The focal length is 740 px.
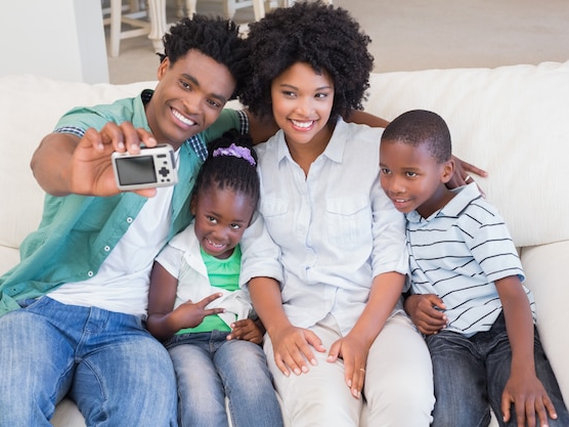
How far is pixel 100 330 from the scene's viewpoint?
154 centimetres

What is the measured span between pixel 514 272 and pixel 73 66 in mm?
1485

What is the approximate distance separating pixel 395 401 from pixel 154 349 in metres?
0.50

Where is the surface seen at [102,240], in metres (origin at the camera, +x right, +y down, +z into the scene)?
(-0.39, 0.06, 1.57)

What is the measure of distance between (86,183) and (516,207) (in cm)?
101

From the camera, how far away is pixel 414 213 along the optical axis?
1669 millimetres

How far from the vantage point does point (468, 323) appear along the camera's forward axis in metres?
1.58

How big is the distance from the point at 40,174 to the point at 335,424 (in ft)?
2.39

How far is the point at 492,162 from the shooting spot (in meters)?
1.78

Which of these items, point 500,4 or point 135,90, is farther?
point 500,4

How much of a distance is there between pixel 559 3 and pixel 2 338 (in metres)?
5.45

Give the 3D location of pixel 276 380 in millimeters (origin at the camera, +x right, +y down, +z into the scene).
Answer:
(-16, 344, 1523)

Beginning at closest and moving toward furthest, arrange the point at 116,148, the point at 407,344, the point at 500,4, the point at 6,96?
the point at 116,148
the point at 407,344
the point at 6,96
the point at 500,4

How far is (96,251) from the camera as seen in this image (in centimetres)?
157

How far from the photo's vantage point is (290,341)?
60.1 inches

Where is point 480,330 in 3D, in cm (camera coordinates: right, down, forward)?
(42, 25, 157)

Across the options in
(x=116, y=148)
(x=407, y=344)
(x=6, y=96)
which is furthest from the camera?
(x=6, y=96)

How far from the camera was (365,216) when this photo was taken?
1665 millimetres

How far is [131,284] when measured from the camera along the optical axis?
1.64 meters

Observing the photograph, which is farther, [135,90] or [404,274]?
[135,90]

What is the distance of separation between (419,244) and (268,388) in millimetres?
467

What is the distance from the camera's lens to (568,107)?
179cm

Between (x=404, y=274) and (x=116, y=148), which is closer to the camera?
(x=116, y=148)
